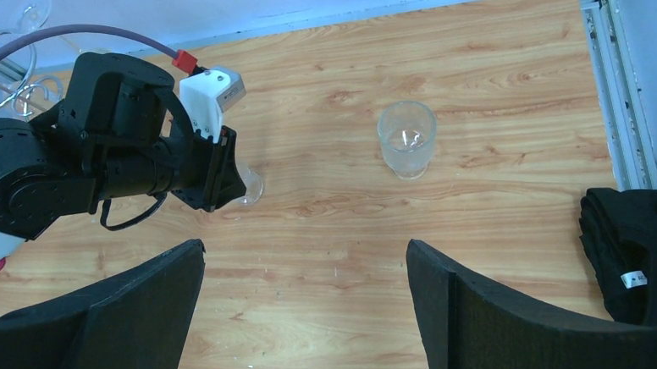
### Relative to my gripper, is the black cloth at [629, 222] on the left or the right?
right

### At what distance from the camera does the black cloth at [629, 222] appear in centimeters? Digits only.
38.3

